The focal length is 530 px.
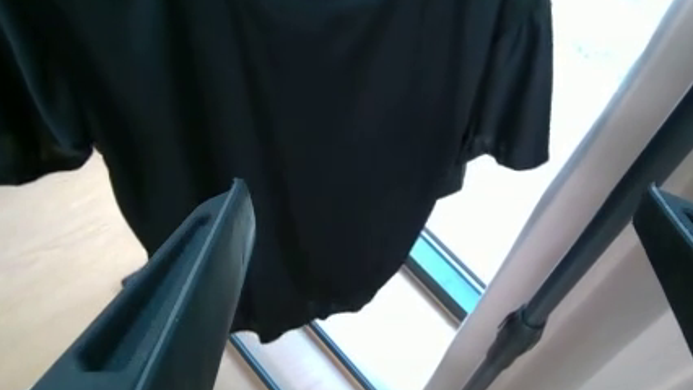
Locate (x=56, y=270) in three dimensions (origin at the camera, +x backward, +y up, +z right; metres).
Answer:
(-1.268, -0.175, -0.657)

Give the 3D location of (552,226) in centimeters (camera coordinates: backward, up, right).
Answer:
(-59.5, -3.7, 24.4)

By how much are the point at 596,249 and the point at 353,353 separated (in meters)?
0.966

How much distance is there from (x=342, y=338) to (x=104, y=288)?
0.554 metres

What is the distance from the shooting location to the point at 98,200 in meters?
1.395

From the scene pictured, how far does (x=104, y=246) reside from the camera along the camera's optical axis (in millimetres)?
1319

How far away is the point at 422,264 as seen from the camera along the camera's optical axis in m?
1.357

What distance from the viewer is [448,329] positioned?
129.7 centimetres

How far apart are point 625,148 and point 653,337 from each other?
277 mm

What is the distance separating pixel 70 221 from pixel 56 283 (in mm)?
169

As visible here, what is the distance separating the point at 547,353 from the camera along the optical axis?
31.45 inches

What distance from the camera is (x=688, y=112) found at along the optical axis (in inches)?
9.33

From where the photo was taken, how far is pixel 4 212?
4.424 ft

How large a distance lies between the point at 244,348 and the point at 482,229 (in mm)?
671

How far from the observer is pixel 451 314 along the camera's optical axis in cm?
131.9

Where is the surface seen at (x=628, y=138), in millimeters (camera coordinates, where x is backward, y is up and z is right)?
(-468, 53, 265)

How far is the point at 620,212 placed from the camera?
29.6 centimetres

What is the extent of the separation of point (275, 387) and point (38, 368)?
483 millimetres
